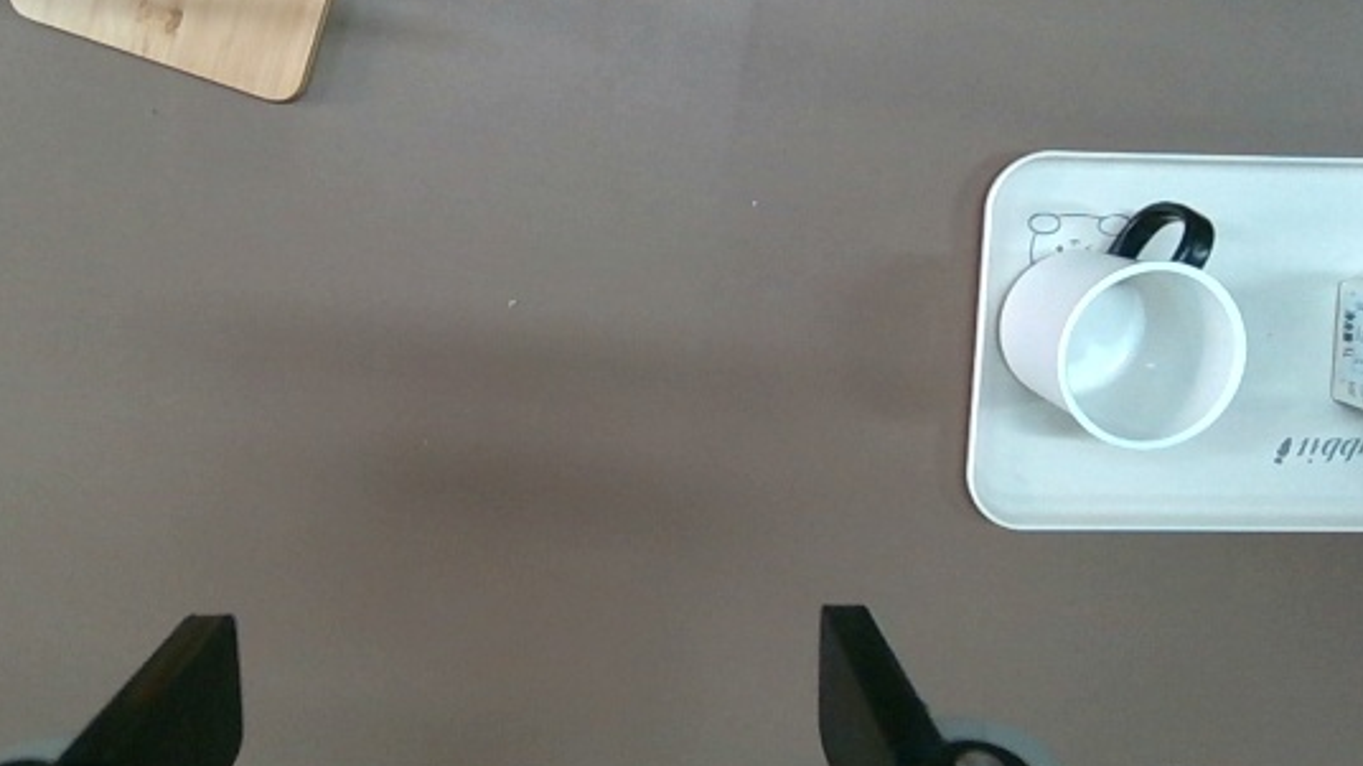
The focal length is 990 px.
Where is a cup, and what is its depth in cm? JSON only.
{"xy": [1125, 339], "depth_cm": 56.5}
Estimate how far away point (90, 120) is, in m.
0.535
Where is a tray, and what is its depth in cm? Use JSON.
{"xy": [1293, 459], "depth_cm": 57.5}
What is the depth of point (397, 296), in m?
0.550
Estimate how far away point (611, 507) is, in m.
0.567
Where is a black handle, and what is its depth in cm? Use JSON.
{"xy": [1196, 237], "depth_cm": 52.1}
